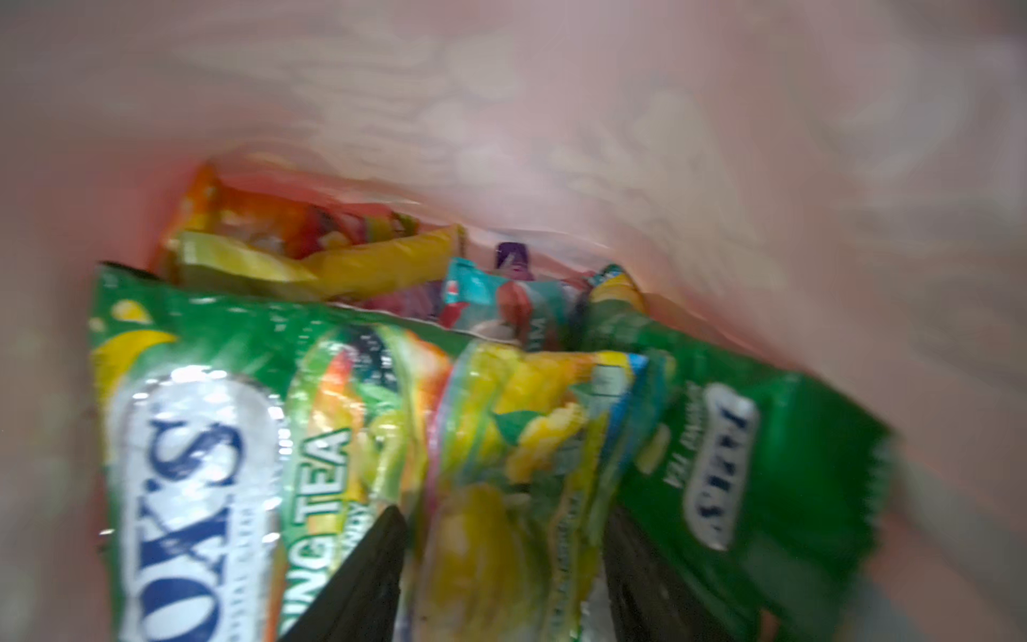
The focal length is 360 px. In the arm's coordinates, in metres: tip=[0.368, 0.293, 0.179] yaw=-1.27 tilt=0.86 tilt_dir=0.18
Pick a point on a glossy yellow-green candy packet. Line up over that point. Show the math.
Glossy yellow-green candy packet: at (500, 444)
Where the gripper would land: (497, 519)
Error right in the image ≈ 0.001 m
Error up in the image ≈ 0.019 m
Image right, in the arm's axes = (cos(yaw), sin(yaw)) = (cos(-1.27), sin(-1.27)) = (0.296, -0.955)
Image up, in the arm's axes = (-sin(yaw), cos(yaw)) = (0.955, 0.296)
Move = error right · image right + error up · image up = 0.001 · (0.296, -0.955) + 0.019 · (0.955, 0.296) = (0.018, 0.005) m
New position = tip + move = (0.368, 0.293) + (0.018, 0.005) = (0.386, 0.298) m
Length of the move = √(0.018² + 0.005²) = 0.019 m
Lined up to begin with (within 0.02 m)? 0.019 < 0.02, so yes
